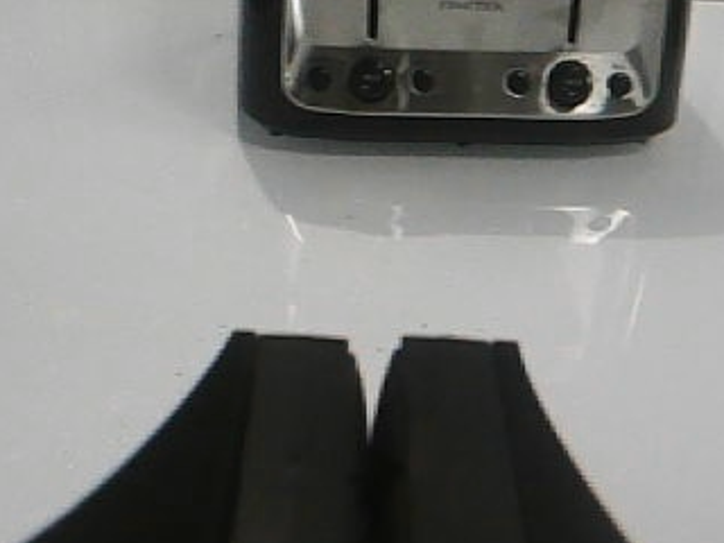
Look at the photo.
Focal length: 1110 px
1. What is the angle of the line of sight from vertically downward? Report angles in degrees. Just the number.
58
